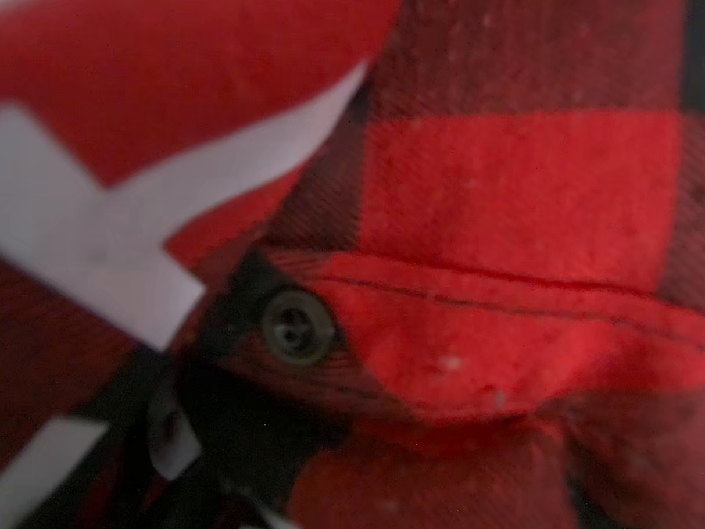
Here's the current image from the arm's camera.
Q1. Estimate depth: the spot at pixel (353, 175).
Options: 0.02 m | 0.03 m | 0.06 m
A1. 0.06 m

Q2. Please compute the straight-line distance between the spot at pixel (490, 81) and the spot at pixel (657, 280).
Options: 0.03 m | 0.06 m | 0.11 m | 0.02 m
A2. 0.03 m

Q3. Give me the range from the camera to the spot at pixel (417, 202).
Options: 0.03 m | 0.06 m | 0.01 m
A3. 0.06 m

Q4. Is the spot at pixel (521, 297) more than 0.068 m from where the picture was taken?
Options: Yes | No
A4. No

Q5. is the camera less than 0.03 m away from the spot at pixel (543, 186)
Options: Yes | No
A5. No

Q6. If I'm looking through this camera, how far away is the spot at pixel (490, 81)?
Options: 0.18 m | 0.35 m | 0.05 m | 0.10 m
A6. 0.05 m

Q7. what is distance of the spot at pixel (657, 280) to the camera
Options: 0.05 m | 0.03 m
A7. 0.05 m

